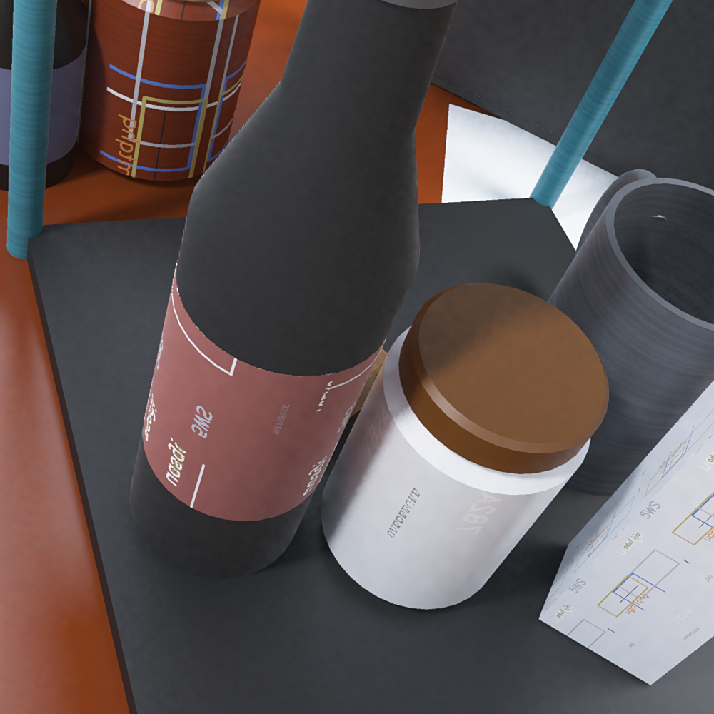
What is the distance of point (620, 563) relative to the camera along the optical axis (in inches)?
13.32

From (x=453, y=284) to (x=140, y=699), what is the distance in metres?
0.230

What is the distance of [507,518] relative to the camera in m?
0.315

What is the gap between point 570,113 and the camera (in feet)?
1.823

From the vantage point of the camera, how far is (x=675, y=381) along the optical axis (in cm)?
36.2

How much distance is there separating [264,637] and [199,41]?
0.230 meters

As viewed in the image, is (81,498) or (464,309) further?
(81,498)

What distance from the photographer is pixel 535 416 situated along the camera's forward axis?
29.7cm

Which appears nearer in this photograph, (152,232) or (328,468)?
(328,468)

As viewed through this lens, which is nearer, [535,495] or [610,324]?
[535,495]

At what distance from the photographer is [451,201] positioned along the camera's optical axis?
0.526 meters

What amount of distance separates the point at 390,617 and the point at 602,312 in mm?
127

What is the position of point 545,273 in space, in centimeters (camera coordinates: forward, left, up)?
(49.3, -8.8, 3.9)

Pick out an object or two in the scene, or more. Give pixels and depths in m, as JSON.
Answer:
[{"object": "jar", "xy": [462, 443], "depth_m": 0.294}]

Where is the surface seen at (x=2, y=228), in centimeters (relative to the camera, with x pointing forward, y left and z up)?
(43.8, 14.7, 5.3)

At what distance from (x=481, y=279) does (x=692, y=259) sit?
0.101m

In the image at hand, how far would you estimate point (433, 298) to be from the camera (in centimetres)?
31.6

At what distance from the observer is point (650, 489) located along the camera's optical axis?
323 millimetres
